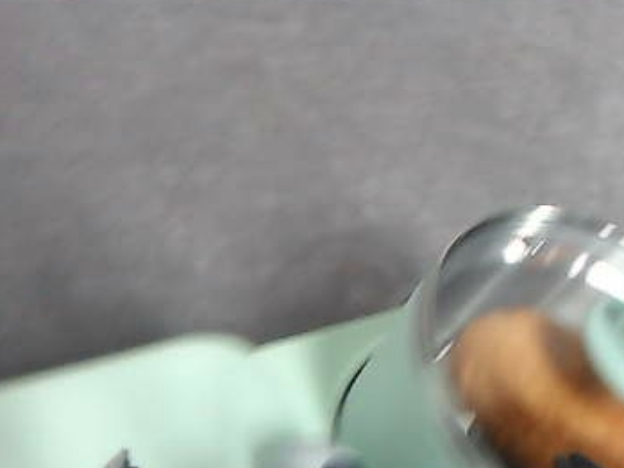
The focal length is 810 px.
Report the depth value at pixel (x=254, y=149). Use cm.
51.5 centimetres
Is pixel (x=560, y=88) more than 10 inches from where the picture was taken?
yes
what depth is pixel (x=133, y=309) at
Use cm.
40.6 centimetres
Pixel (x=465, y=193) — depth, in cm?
56.1 centimetres
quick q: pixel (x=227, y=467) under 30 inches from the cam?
yes
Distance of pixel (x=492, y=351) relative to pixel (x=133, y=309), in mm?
187 millimetres
